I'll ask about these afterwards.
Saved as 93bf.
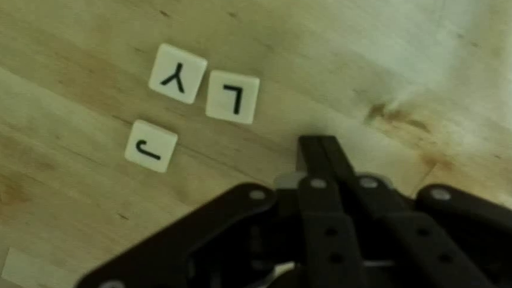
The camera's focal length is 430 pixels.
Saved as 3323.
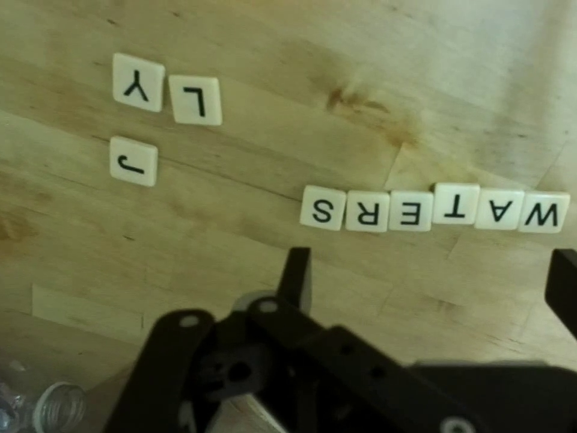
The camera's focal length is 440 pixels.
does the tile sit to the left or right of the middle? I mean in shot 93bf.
Left
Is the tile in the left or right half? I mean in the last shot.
Left
